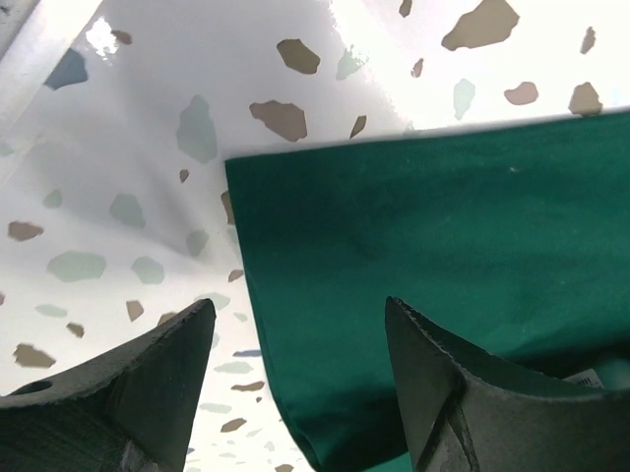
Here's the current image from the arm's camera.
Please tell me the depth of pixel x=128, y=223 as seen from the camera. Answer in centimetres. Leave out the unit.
14.0
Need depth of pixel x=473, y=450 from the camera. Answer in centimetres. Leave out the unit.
6.9
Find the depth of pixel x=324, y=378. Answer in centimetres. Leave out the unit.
23.4
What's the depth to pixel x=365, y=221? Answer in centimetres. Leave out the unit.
15.2
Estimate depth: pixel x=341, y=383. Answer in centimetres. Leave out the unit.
24.1
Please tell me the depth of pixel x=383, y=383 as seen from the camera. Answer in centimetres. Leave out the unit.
24.9
